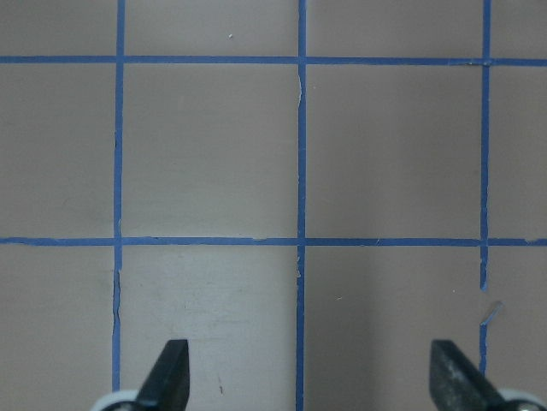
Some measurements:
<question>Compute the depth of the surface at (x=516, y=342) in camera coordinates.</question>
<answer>0.530 metres</answer>
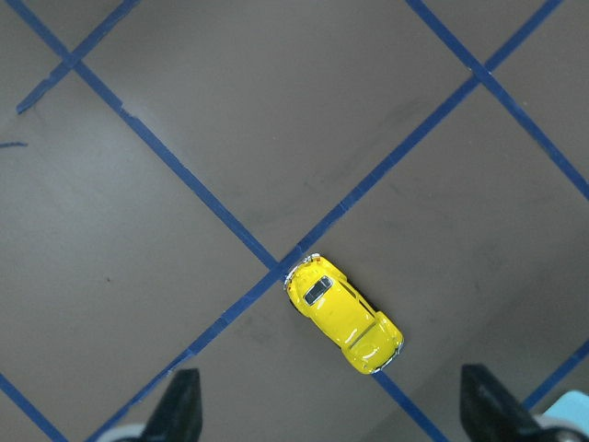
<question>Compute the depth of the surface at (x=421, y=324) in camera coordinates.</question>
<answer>0.368 metres</answer>
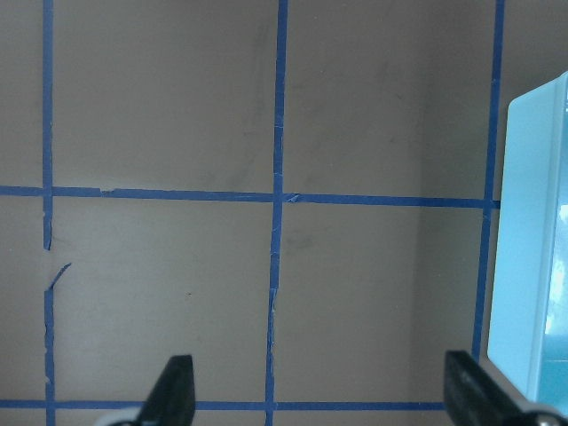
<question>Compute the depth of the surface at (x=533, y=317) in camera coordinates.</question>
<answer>0.386 metres</answer>
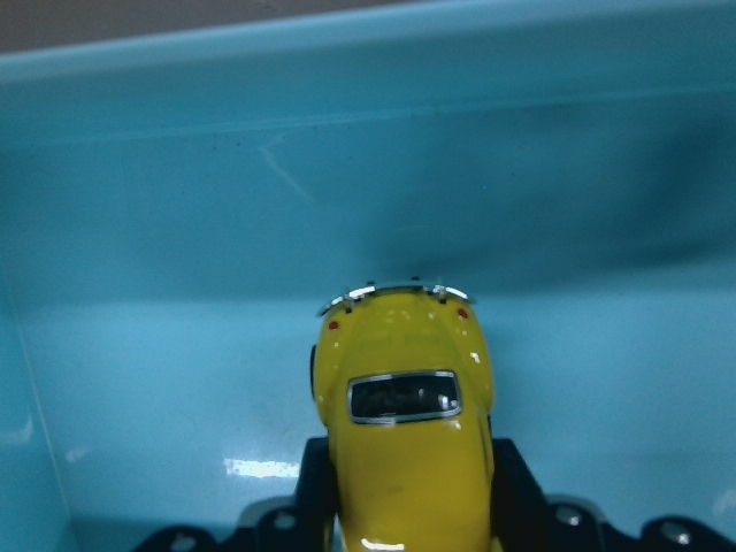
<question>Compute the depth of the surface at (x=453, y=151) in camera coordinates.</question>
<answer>0.169 metres</answer>
